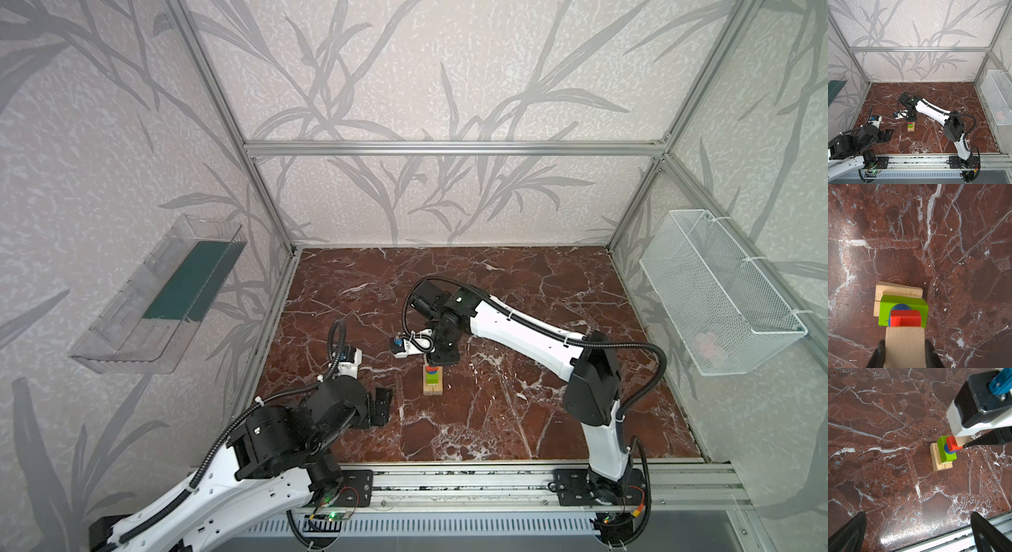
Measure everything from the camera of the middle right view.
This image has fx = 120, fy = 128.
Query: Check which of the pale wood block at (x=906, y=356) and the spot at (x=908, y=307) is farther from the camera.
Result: The spot at (x=908, y=307).
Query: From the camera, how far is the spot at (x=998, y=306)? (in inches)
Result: Approximately 10 inches.
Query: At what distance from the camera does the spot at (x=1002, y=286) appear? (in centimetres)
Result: Approximately 25 centimetres.
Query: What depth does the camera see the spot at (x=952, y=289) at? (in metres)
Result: Approximately 0.23 metres.
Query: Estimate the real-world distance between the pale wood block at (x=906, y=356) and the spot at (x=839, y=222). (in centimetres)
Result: Approximately 21 centimetres.
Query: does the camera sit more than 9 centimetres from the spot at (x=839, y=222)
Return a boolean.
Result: True
